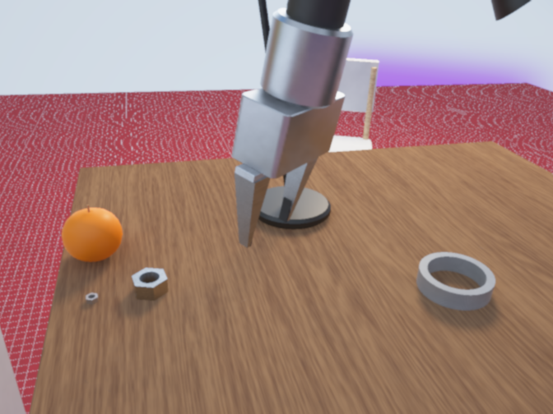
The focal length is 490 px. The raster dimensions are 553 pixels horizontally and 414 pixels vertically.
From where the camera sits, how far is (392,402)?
471mm

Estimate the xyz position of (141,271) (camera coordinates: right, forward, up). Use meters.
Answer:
(-0.169, 0.620, -0.081)

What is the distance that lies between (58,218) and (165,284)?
220.4 cm

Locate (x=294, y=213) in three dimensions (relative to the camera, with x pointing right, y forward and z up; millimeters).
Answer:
(28, 773, -11)

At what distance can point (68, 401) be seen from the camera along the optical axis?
467 mm

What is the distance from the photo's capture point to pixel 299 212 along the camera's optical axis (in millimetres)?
778

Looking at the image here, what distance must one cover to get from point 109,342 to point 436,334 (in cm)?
36.7

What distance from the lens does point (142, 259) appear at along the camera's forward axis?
0.68 meters

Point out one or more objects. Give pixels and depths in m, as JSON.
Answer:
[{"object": "nut", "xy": [152, 288], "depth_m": 0.592}]

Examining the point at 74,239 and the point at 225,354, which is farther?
the point at 74,239

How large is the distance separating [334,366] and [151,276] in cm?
25.9

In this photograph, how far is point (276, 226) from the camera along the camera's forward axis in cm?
76.1

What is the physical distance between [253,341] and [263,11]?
0.45 m

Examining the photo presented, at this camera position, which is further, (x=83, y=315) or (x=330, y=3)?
(x=83, y=315)

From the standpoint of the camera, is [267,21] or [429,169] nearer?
[267,21]

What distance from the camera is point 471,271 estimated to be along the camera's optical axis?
2.151 feet

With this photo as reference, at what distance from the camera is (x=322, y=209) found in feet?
2.59

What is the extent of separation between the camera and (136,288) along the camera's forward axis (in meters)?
0.59
